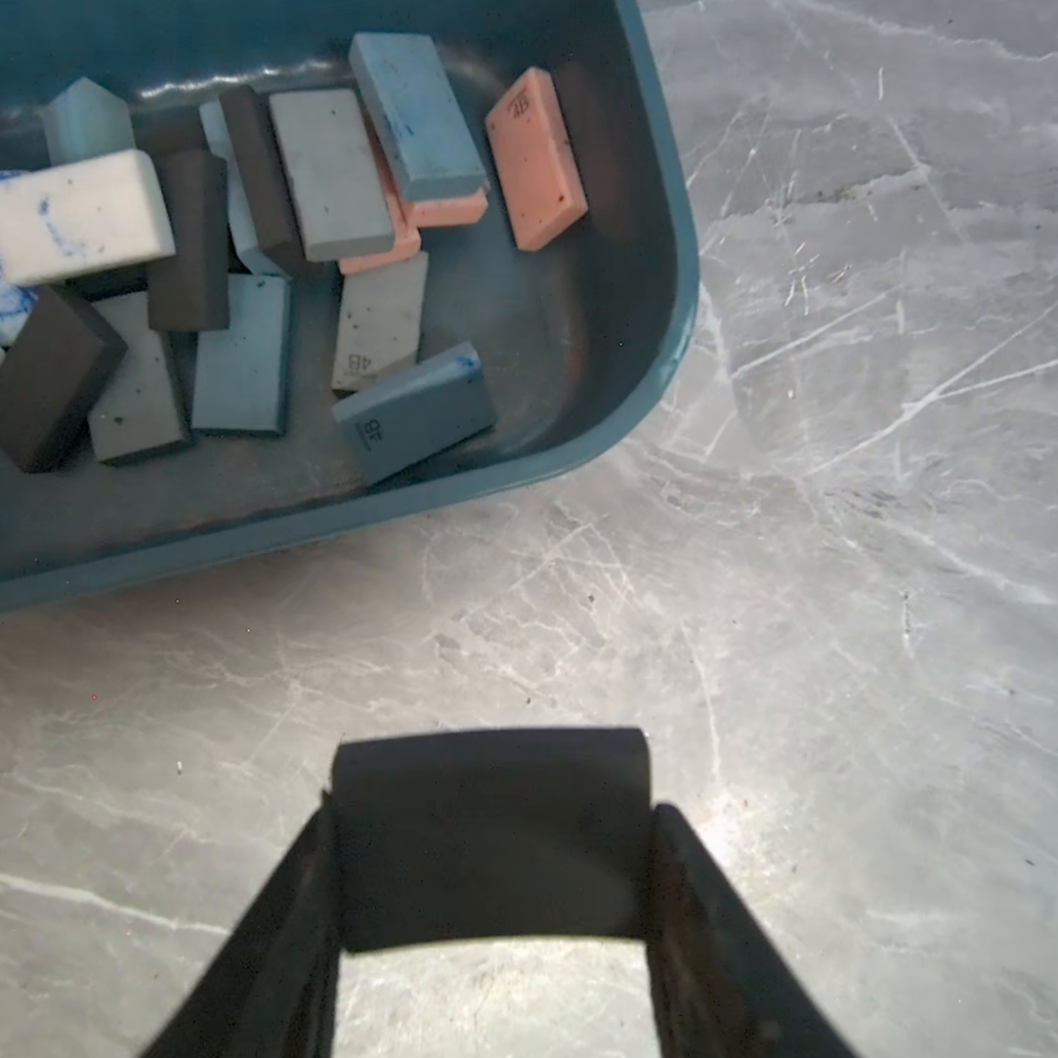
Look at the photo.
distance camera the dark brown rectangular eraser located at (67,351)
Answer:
17.9 cm
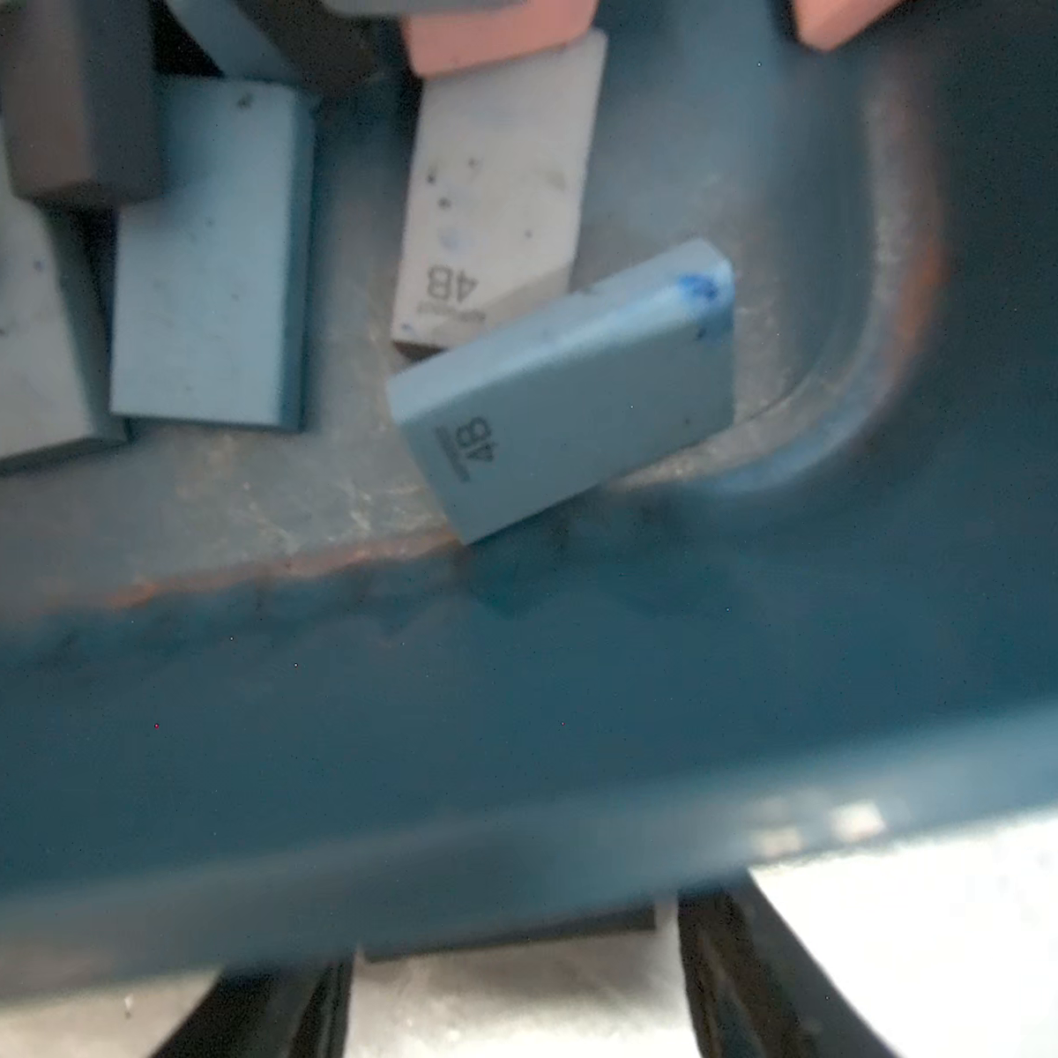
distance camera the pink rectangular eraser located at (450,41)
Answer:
7.5 cm
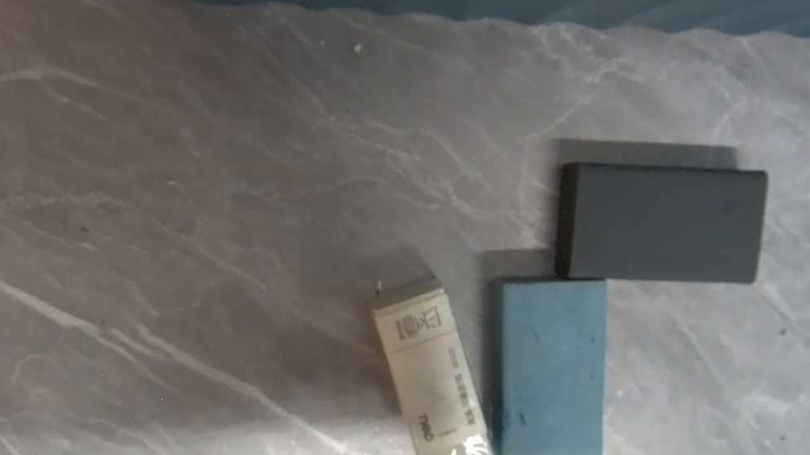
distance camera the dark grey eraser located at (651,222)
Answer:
12.6 cm
